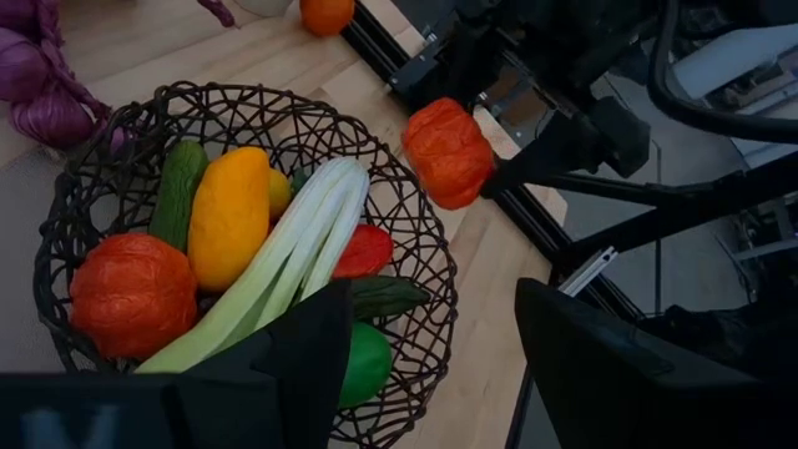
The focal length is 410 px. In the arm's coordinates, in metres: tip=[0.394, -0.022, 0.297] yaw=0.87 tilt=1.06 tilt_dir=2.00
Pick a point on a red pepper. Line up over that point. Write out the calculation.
Red pepper: at (367, 255)
Where the gripper would land: (180, 417)
Offset right in the picture ≈ 0.108 m
Offset up in the picture ≈ 0.141 m
Picture right, in the arm's axes = (cos(yaw), sin(yaw)) = (cos(0.87), sin(0.87)) = (0.645, 0.764)
Picture up, in the arm's axes = (-sin(yaw), cos(yaw)) = (-0.764, 0.645)
Move = offset right × picture right + offset up × picture up = 0.108 × (0.645, 0.764) + 0.141 × (-0.764, 0.645) = (-0.038, 0.173) m
New position = tip + move = (0.394, -0.022) + (-0.038, 0.173) = (0.356, 0.151) m
Length of the move = √((-0.038)² + 0.173²) = 0.177 m
Lined up before the move (within 0.02 m)? 0.177 ≥ 0.02, so no
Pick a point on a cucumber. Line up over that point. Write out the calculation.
Cucumber: at (181, 173)
Where the gripper would land: (180, 417)
Offset right in the picture ≈ -0.060 m
Offset up in the picture ≈ 0.166 m
Picture right, in the arm's axes = (cos(yaw), sin(yaw)) = (cos(0.87), sin(0.87)) = (0.645, 0.764)
Picture up, in the arm's axes = (-sin(yaw), cos(yaw)) = (-0.764, 0.645)
Move = offset right × picture right + offset up × picture up = -0.060 × (0.645, 0.764) + 0.166 × (-0.764, 0.645) = (-0.166, 0.061) m
New position = tip + move = (0.394, -0.022) + (-0.166, 0.061) = (0.228, 0.039) m
Length of the move = √((-0.166)² + 0.061²) = 0.177 m
Lined up before the move (within 0.02 m)? 0.177 ≥ 0.02, so no
